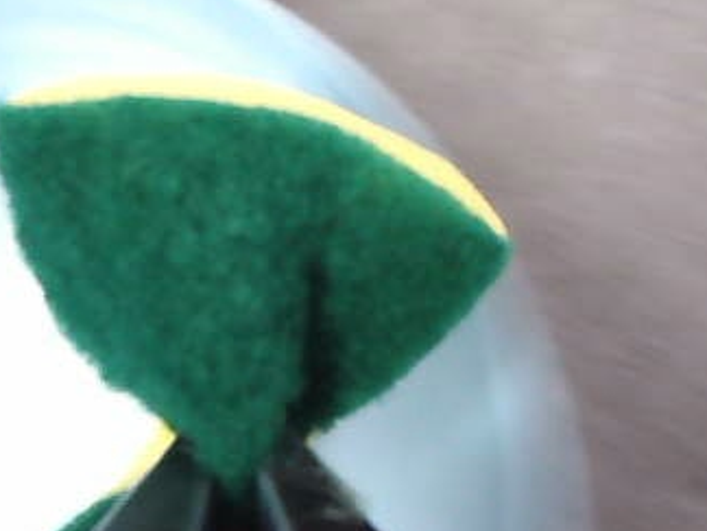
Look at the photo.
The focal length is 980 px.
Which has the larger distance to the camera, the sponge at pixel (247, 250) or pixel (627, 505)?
pixel (627, 505)
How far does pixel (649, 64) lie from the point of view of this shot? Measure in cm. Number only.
30.6
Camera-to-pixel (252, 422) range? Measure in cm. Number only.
11.9
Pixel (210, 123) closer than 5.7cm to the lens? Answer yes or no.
No
